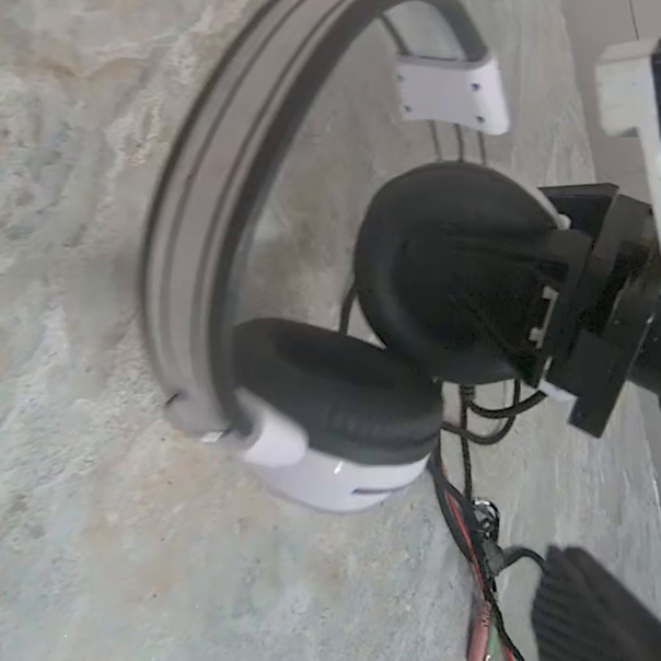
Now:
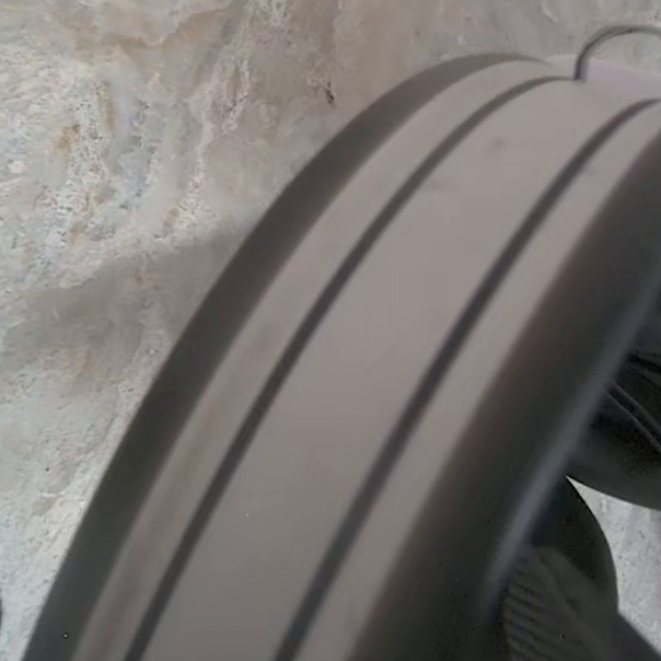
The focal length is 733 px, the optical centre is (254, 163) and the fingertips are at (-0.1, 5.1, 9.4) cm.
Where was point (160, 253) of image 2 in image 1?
[67, 261]
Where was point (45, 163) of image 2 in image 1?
out of view
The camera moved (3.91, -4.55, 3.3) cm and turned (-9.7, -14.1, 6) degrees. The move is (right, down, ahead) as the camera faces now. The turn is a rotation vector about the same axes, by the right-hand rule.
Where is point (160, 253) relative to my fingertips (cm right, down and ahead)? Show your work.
In image 1: (67, 261)
Lens distortion: small
With the camera's turn undone = (67, 261) rotated by (9.7, 14.1, -6) degrees = (257, 144)
Disparity in y = 144 - 253 = -109 px
Pixels from centre = 144 - 163 = -19 px
Depth = (focal length * move down - pixels from centre * move ahead) / disparity = (733 * (-4.55) - (-19) * 3.3) / (-109) = (-3335.15 - (-62.7)) / (-109) = -3272.45 / (-109) = 30.0 cm
Right of the camera: about -3.9 cm
Down from the camera: about 3.4 cm
Offset = (right, down, depth) - fingertips = (-3.9, 3.4, 30.0) - (-0.1, 5.1, 9.4) = (-3.8, -1.7, 20.6) cm
Between the fingers? no
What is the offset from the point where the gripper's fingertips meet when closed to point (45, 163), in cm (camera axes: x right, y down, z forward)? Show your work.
In image 1: out of view, so can't triangulate
Estimated depth: about 27.9 cm
Right of the camera = (x - centre x) * depth / focal length = (45 - 254) * 27.9 / 733 = -8.0 cm
Down from the camera = (y - centre y) * depth / focal length = (163 - 163) * 27.9 / 733 = 0.0 cm
Offset = (right, down, depth) - fingertips = (-8.0, 0.0, 27.9) - (-0.1, 5.1, 9.4) = (-7.9, -5.1, 18.5) cm
Between the fingers? no
